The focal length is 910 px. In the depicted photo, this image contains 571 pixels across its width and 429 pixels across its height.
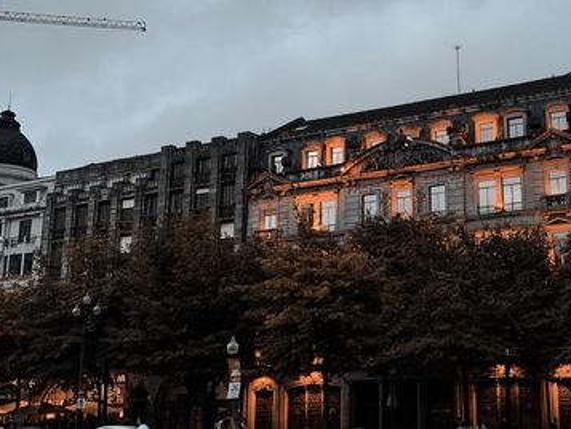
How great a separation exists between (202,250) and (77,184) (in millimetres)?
29834

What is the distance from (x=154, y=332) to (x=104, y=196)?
28.1 m

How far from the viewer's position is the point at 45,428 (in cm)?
4892

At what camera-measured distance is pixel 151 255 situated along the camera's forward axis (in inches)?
1659

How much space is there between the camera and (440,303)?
3619cm

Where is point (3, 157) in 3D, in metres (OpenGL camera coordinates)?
(-23.36, 4.72, -76.64)

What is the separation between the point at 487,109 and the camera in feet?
171

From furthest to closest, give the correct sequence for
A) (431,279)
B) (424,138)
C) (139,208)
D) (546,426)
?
(139,208), (424,138), (546,426), (431,279)

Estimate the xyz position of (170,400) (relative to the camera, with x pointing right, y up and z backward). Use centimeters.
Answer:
(-719, -1166, -5714)

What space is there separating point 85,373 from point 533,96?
28.5 m

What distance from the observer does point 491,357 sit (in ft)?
121

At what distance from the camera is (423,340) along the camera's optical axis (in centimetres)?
3508

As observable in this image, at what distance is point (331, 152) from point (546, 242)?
64.7 ft

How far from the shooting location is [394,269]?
40.8 meters

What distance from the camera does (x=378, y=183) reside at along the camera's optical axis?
174 feet

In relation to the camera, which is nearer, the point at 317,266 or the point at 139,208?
the point at 317,266

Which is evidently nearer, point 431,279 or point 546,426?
point 431,279

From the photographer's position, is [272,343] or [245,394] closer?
[272,343]

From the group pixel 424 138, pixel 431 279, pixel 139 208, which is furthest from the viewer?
pixel 139 208

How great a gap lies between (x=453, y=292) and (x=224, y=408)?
76.3 feet

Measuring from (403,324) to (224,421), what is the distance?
11460 millimetres

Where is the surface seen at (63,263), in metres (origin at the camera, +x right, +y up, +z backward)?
(-15.58, -3.43, -64.53)

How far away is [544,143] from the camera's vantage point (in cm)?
4806
